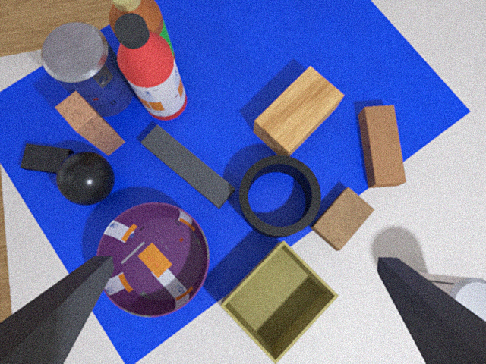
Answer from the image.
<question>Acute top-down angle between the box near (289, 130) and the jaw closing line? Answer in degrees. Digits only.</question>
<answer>46</answer>
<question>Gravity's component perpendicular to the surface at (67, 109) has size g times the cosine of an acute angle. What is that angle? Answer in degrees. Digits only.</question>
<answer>0</answer>
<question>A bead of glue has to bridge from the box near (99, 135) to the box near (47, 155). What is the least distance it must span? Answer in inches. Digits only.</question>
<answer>1</answer>
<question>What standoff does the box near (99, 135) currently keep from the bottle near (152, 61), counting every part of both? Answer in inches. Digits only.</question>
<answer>2</answer>
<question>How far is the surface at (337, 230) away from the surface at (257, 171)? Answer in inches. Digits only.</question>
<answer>5</answer>
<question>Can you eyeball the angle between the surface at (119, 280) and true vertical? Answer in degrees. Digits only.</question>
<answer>20</answer>
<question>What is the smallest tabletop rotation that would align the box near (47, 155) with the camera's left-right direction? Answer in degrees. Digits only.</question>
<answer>8</answer>
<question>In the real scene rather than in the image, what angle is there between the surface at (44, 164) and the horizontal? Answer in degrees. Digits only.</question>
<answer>0</answer>
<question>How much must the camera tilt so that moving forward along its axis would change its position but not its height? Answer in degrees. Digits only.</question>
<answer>79</answer>
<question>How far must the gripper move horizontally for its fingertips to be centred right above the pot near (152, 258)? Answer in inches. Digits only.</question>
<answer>4</answer>
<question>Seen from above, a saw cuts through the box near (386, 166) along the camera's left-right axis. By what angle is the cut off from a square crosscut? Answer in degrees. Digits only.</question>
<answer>5</answer>
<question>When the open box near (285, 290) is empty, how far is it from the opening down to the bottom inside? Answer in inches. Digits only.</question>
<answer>2</answer>
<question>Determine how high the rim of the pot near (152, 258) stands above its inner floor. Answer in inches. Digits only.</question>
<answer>2</answer>
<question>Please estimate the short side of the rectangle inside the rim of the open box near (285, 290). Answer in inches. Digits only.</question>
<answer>3</answer>
